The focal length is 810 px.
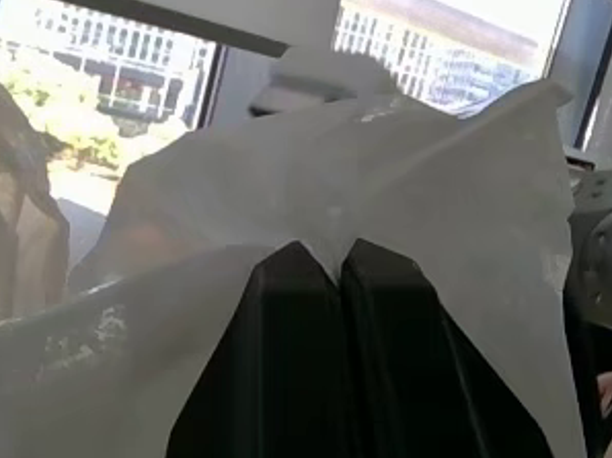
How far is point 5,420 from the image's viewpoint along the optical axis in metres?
0.093

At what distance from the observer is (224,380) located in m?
0.073

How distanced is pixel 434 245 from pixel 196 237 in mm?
36

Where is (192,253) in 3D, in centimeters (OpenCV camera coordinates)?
(-1.6, 0.3, 11.4)

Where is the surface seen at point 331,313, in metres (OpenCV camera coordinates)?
(0.003, 0.008, 0.081)

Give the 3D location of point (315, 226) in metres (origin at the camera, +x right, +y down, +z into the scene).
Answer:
(0.001, 0.000, 0.113)

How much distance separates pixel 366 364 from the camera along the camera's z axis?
0.074m

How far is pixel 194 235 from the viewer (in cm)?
12.7

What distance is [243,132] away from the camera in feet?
0.434

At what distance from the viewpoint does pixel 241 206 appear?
12.3cm

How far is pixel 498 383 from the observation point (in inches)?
2.96

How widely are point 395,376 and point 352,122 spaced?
0.207 ft

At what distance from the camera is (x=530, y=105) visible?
14.0 centimetres

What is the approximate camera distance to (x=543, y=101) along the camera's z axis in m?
0.142

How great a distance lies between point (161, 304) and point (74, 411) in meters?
0.017
